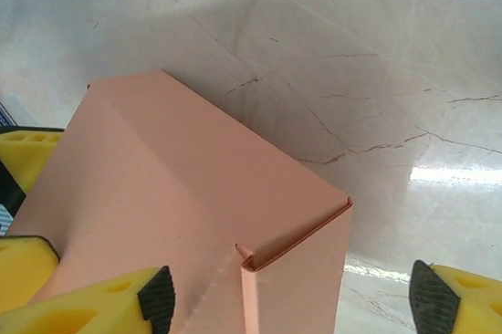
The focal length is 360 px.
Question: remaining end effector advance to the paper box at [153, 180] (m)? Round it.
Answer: 0.04 m

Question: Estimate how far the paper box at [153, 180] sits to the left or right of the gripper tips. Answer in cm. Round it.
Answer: left: 5 cm

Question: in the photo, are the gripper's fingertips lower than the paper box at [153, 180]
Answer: yes

